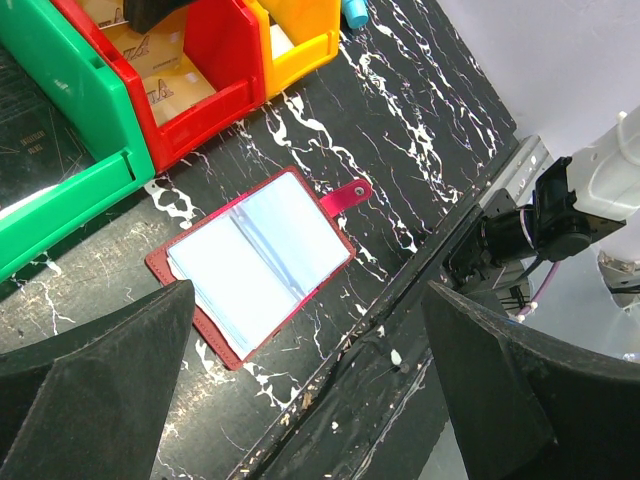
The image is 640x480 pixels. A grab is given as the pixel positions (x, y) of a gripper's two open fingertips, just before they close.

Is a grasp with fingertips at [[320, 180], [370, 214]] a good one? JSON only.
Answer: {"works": true}

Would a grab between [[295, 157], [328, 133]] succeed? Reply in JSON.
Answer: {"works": false, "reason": "misses"}

